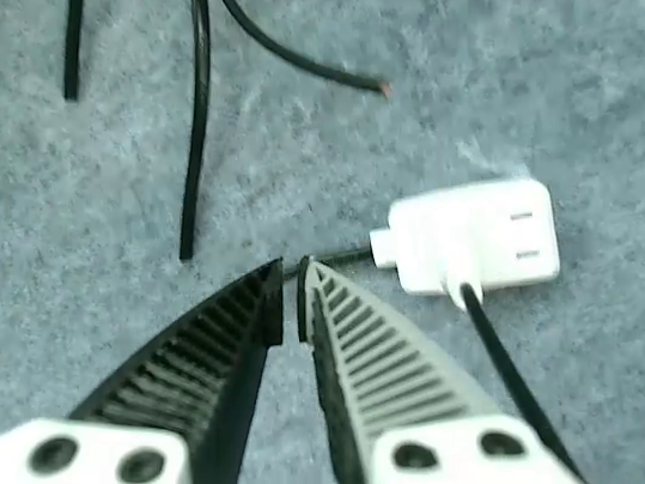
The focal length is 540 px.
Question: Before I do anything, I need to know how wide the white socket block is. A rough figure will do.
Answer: 3 centimetres

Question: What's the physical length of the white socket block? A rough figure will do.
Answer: 5 centimetres

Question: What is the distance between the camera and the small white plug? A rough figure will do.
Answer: 18 centimetres

